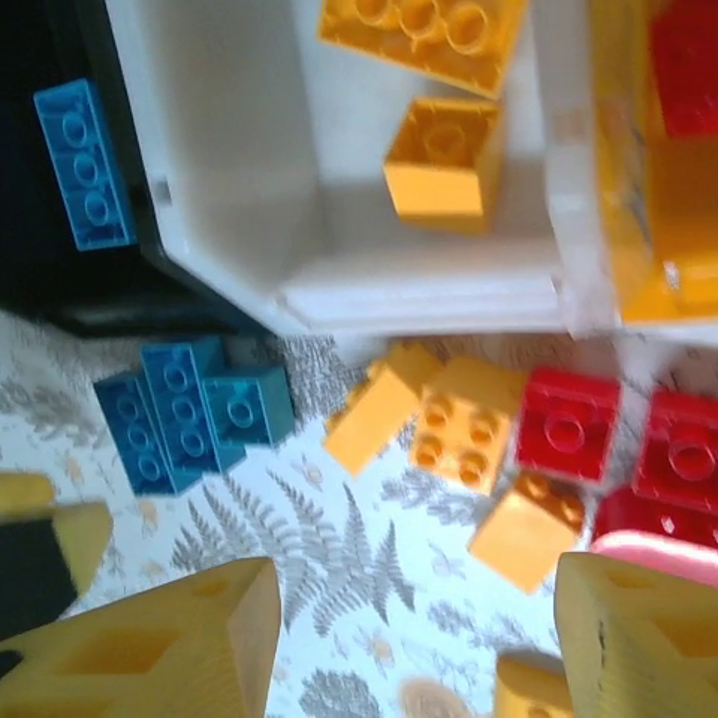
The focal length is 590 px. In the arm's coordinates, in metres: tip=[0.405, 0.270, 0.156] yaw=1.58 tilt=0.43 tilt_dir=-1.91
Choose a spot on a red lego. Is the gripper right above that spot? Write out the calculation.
Red lego: pixel (715, 456)
Going straight down, the gripper lands at: (562, 352)
Error right in the picture ~ 0.053 m
Error up in the picture ~ -0.024 m
Picture right, in the arm's axes = (cos(yaw), sin(yaw)) = (cos(1.58), sin(1.58)) = (-0.009, 1.000)
Picture up, in the arm's axes = (-sin(yaw), cos(yaw)) = (-1.000, -0.009)
Move = error right * picture right + error up * picture up = 0.053 * (-0.009, 1.000) + (-0.024) * (-1.000, -0.009) = (0.024, 0.053) m
Goal = tip + move = (0.405, 0.270) + (0.024, 0.053) = (0.429, 0.323) m
Distance to move = sqrt(0.024**2 + 0.053**2) = 0.058 m
Lined up (within 0.02 m)? 0.058 >= 0.02, so no
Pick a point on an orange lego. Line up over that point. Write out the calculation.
Orange lego: pixel (383, 403)
Going straight down, the gripper lands at: (562, 352)
Error right in the picture ~ -0.058 m
Error up in the picture ~ -0.016 m
Picture right, in the arm's axes = (cos(yaw), sin(yaw)) = (cos(1.58), sin(1.58)) = (-0.009, 1.000)
Picture up, in the arm's axes = (-sin(yaw), cos(yaw)) = (-1.000, -0.009)
Move = error right * picture right + error up * picture up = -0.058 * (-0.009, 1.000) + (-0.016) * (-1.000, -0.009) = (0.017, -0.058) m
Goal = tip + move = (0.405, 0.270) + (0.017, -0.058) = (0.422, 0.212) m
Distance to move = sqrt(0.017**2 + (-0.058)**2) = 0.060 m
Lined up before the move (within 0.02 m)? 0.060 >= 0.02, so no
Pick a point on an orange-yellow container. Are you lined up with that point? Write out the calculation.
Orange-yellow container: pixel (679, 213)
Going straight down, the gripper lands at: (562, 352)
Error right in the picture ~ 0.034 m
Error up in the picture ~ 0.051 m
Picture right, in the arm's axes = (cos(yaw), sin(yaw)) = (cos(1.58), sin(1.58)) = (-0.009, 1.000)
Picture up, in the arm's axes = (-sin(yaw), cos(yaw)) = (-1.000, -0.009)
Move = error right * picture right + error up * picture up = 0.034 * (-0.009, 1.000) + 0.051 * (-1.000, -0.009) = (-0.051, 0.034) m
Goal = tip + move = (0.405, 0.270) + (-0.051, 0.034) = (0.354, 0.304) m
Distance to move = sqrt((-0.051)**2 + 0.034**2) = 0.061 m
Lined up (within 0.02 m)? 0.061 >= 0.02, so no
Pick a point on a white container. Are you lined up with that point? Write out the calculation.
White container: pixel (267, 126)
Going straight down, the gripper lands at: (562, 352)
Error right in the picture ~ -0.098 m
Error up in the picture ~ 0.080 m
Picture right, in the arm's axes = (cos(yaw), sin(yaw)) = (cos(1.58), sin(1.58)) = (-0.009, 1.000)
Picture up, in the arm's axes = (-sin(yaw), cos(yaw)) = (-1.000, -0.009)
Move = error right * picture right + error up * picture up = -0.098 * (-0.009, 1.000) + 0.080 * (-1.000, -0.009) = (-0.079, -0.099) m
Goal = tip + move = (0.405, 0.270) + (-0.079, -0.099) = (0.326, 0.171) m
Distance to move = sqrt((-0.079)**2 + (-0.099)**2) = 0.127 m
Lined up (within 0.02 m)? 0.127 >= 0.02, so no
